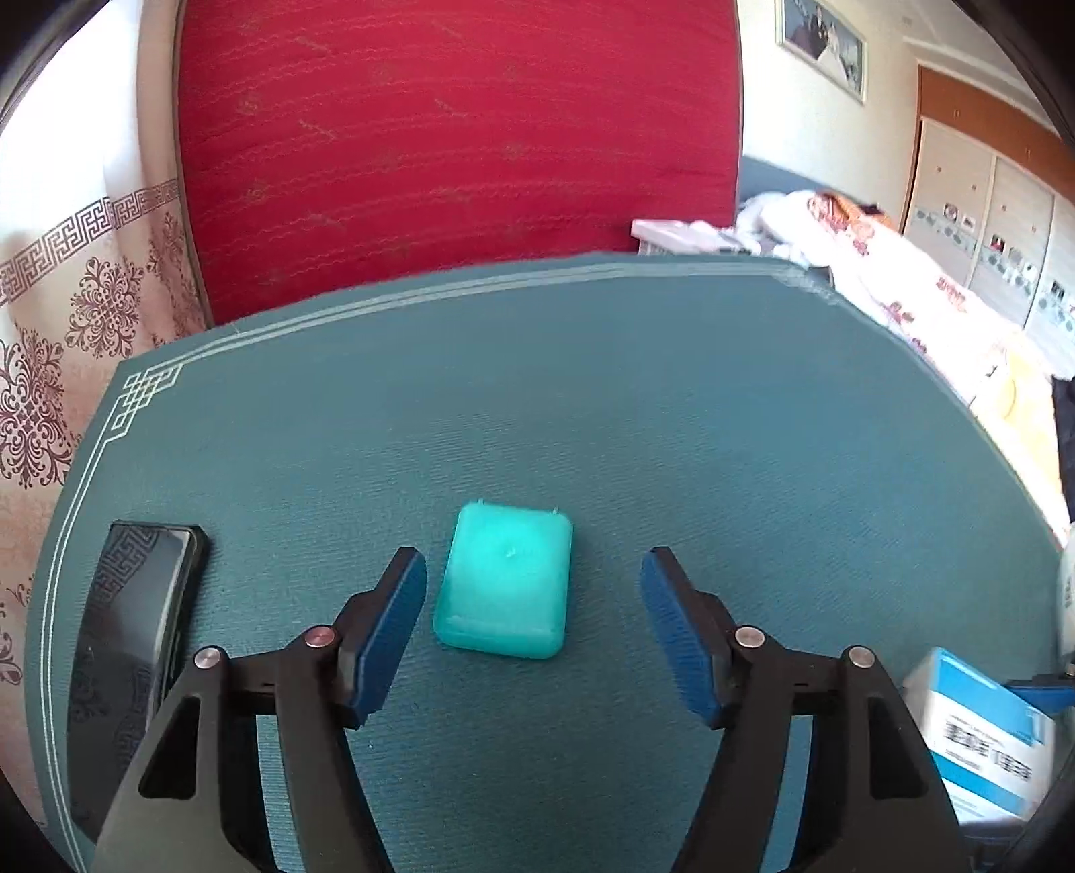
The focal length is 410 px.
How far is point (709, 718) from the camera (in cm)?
6.0
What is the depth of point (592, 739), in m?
0.097
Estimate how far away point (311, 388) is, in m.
0.201
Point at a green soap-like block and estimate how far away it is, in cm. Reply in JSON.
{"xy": [502, 602], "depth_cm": 11.3}
